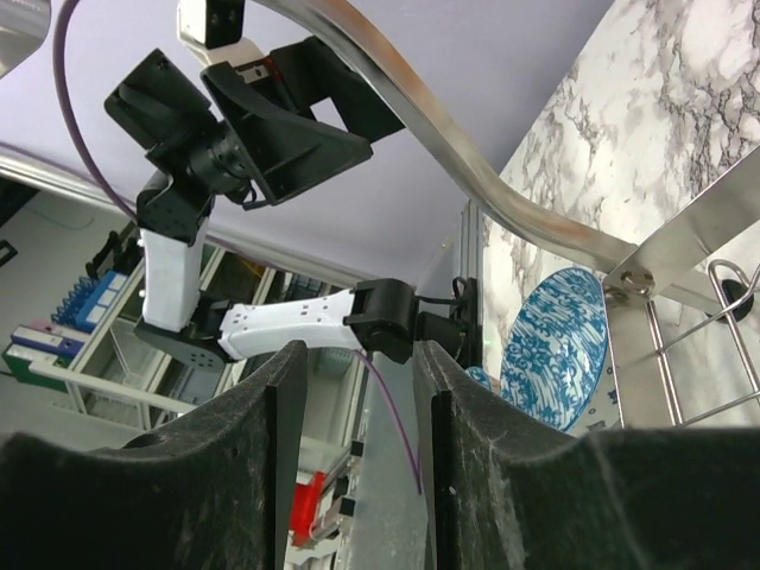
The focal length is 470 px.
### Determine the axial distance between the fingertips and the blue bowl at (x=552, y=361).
Close to 9.8 cm.

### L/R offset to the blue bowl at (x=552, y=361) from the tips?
For the blue bowl at (x=552, y=361): 13.8 cm to the right.

